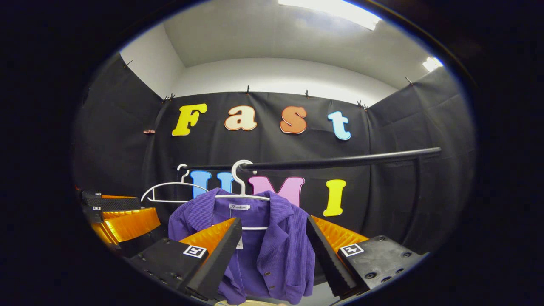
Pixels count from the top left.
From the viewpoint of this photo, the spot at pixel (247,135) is 88 centimetres away.
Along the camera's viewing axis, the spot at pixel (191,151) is 82 centimetres out.
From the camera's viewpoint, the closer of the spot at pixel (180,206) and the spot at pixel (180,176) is the spot at pixel (180,206).
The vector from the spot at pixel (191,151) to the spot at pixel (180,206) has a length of 70 centimetres.
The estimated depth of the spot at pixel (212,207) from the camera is 25 centimetres.
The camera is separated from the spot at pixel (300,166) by 24 centimetres.
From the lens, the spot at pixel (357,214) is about 75 centimetres away.
